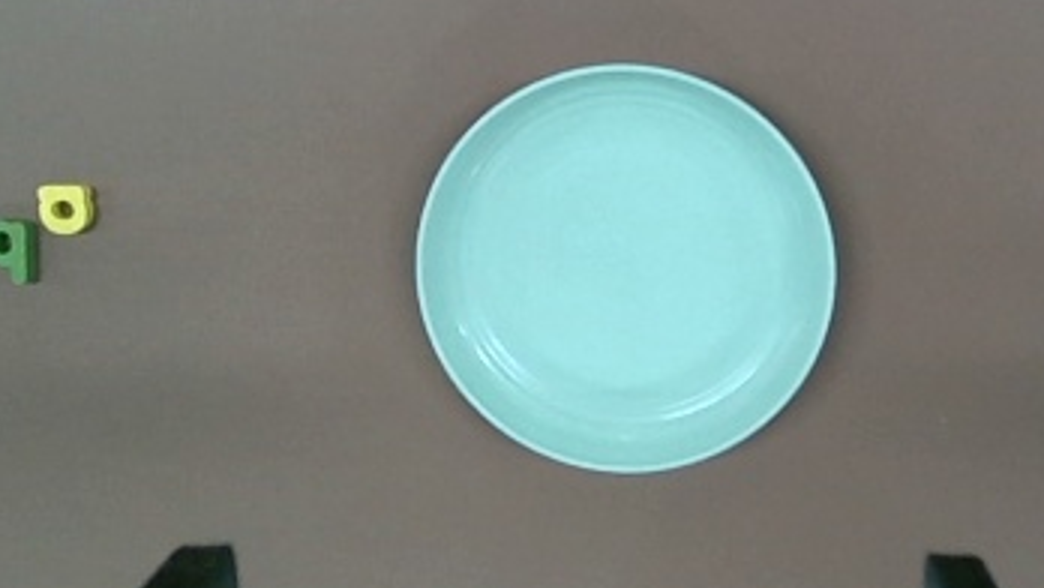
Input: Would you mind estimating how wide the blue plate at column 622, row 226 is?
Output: 0.199 m
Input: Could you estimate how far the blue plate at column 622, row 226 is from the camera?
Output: 0.565 m
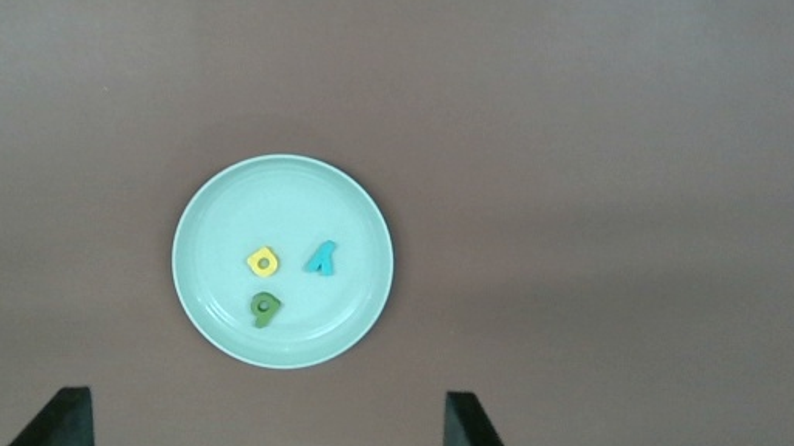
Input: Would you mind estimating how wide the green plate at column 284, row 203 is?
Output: 0.198 m
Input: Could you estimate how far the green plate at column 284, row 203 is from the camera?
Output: 0.548 m
